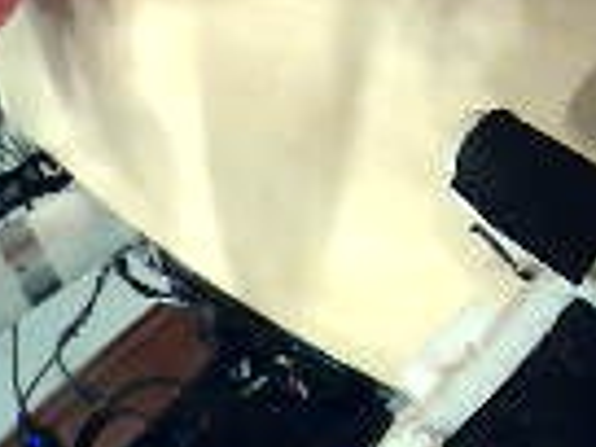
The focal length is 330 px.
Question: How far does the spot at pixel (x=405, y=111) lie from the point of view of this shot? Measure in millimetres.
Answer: Roughly 104 mm from the viewpoint.

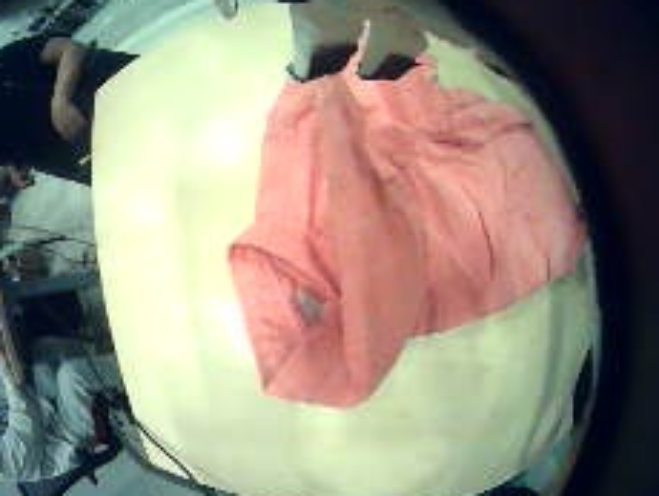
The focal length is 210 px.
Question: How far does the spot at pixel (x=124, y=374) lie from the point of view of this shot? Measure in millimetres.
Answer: Roughly 178 mm from the viewpoint.

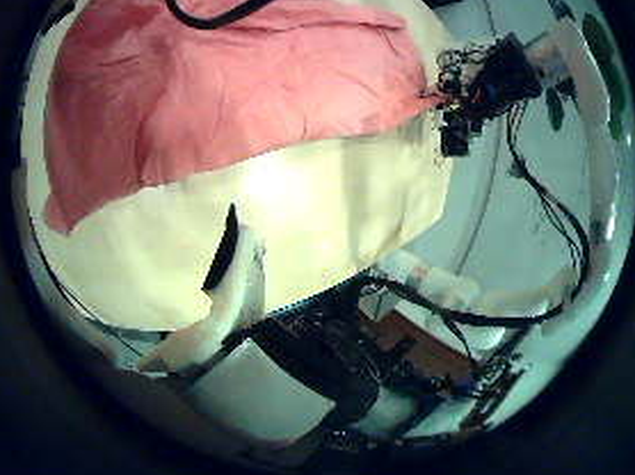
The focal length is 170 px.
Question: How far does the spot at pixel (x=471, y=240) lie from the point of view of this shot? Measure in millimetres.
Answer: Roughly 966 mm from the viewpoint.

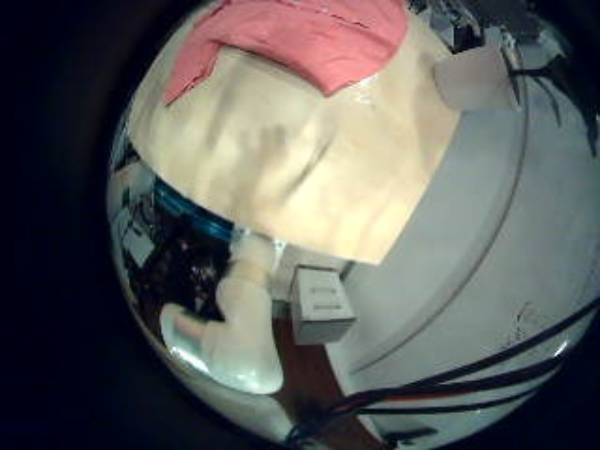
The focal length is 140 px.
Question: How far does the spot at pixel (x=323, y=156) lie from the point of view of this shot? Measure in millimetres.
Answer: Roughly 263 mm from the viewpoint.

